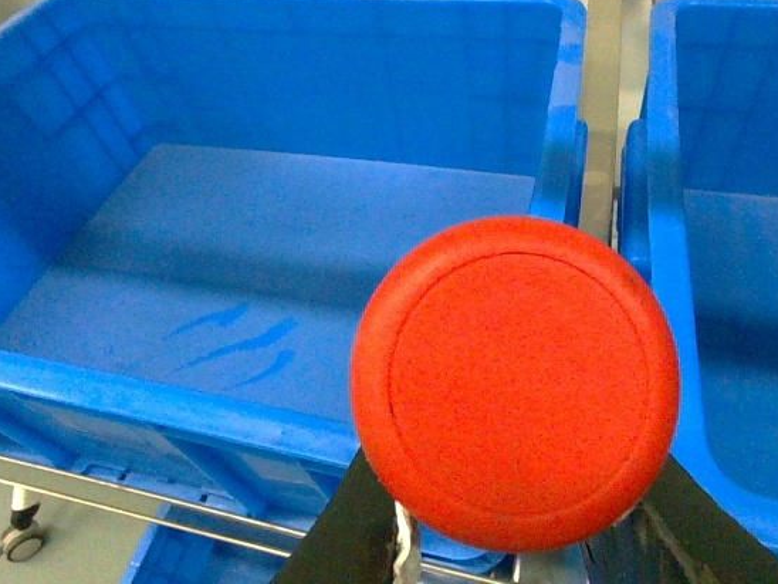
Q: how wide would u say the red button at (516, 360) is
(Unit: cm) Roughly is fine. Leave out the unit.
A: 3
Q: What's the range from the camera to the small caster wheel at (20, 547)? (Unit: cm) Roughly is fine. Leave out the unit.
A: 101
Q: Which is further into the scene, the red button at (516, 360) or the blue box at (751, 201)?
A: blue box
